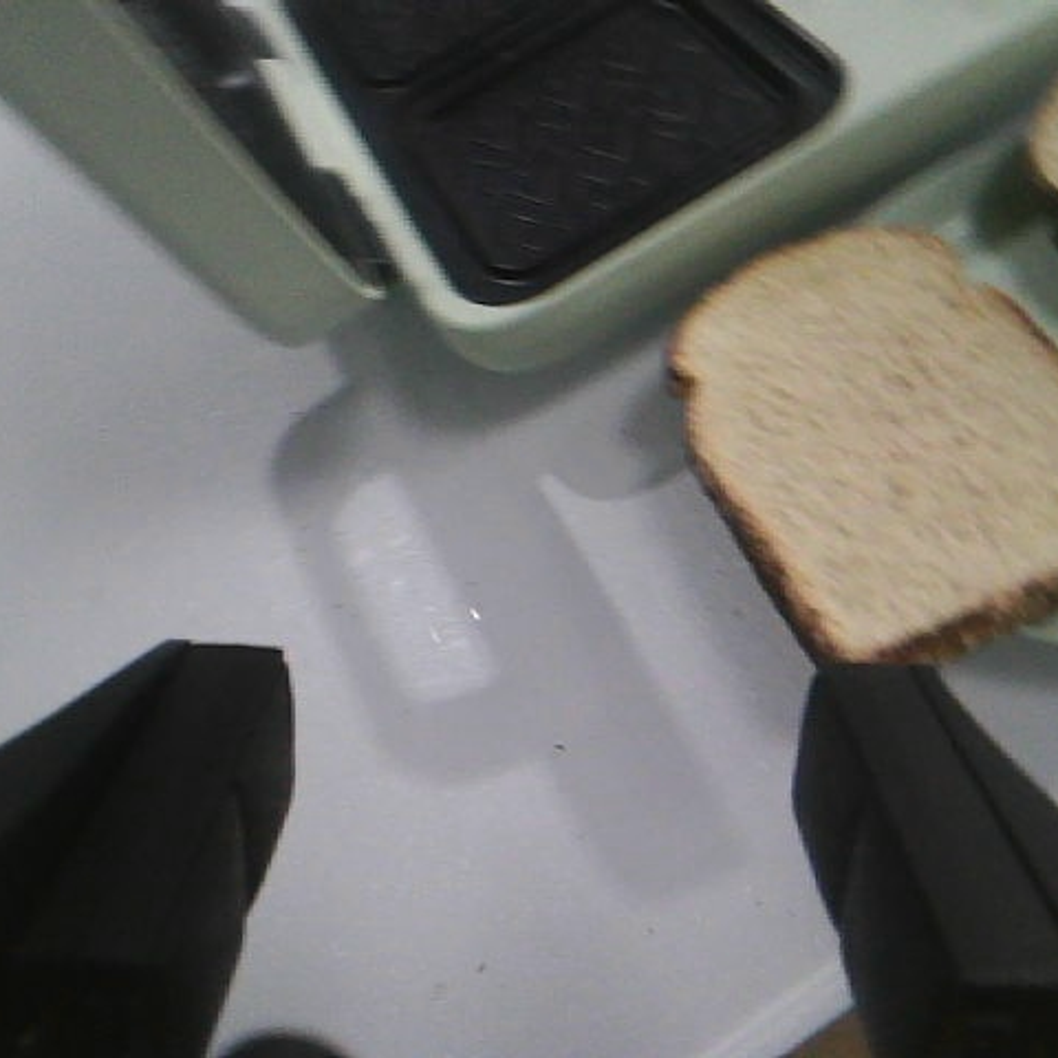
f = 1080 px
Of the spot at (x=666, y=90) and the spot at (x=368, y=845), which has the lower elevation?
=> spot at (x=368, y=845)
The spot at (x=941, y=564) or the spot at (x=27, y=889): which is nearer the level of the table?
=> spot at (x=941, y=564)
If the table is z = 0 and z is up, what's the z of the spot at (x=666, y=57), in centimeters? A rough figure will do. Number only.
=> 5
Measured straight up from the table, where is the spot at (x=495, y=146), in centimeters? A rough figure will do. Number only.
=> 5
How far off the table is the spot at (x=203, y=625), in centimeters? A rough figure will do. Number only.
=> 0
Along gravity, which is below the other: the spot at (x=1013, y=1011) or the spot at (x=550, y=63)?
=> spot at (x=550, y=63)
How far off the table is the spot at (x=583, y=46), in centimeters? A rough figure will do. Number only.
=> 5
